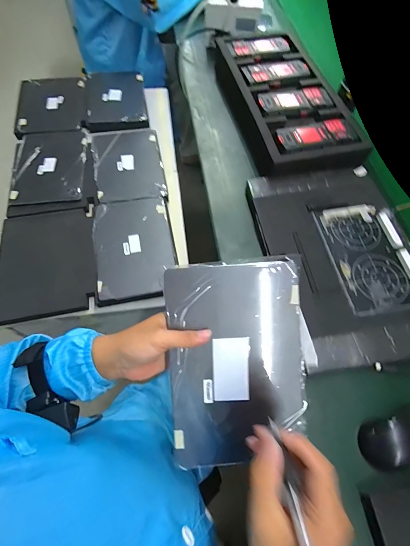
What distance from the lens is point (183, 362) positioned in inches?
13.69

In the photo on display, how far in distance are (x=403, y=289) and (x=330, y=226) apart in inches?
6.28

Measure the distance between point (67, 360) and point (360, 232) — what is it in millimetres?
522

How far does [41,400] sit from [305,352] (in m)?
0.357

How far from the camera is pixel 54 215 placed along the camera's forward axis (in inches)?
26.01

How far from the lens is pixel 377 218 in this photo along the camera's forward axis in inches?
20.49

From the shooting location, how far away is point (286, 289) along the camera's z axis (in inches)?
13.76

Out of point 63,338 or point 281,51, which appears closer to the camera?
point 63,338

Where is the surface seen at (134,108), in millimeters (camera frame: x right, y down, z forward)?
(-213, -495, 829)

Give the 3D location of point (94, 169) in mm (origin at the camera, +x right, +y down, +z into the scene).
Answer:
(-283, -265, 707)

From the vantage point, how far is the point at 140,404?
21.14 inches

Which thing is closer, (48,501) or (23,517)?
(23,517)

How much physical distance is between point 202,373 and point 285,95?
0.633 m

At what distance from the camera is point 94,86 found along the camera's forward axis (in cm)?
88.4

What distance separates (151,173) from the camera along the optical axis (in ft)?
2.356

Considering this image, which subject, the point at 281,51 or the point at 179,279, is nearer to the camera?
the point at 179,279

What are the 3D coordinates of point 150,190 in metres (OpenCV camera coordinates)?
(-0.136, -0.209, 0.696)

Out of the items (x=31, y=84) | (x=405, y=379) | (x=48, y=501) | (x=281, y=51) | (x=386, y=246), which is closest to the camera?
(x=48, y=501)

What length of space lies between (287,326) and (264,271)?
0.078m

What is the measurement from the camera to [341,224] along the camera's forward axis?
521 millimetres

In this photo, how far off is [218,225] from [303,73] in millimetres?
468

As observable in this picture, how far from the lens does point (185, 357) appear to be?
347 millimetres

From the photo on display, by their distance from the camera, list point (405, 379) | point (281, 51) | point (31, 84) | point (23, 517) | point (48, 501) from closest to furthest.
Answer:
point (23, 517) → point (48, 501) → point (405, 379) → point (281, 51) → point (31, 84)
